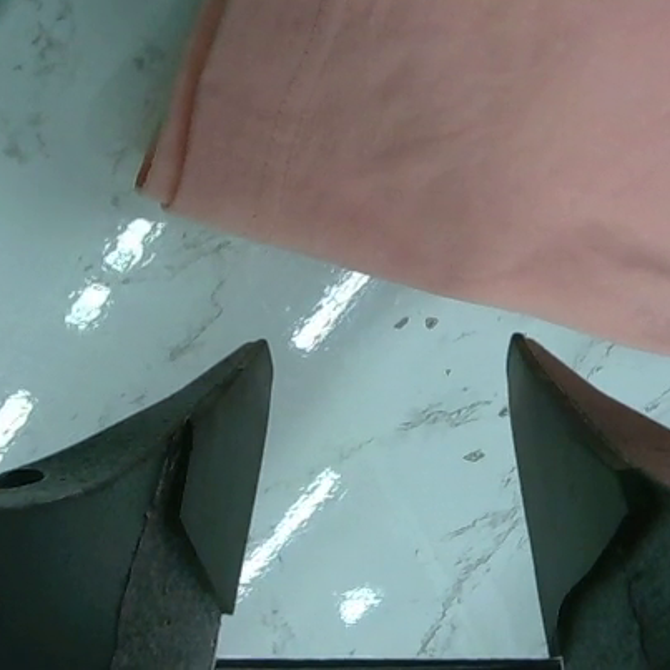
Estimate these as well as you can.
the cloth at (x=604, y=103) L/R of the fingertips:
Right.
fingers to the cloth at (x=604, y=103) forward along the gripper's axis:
0.088m.
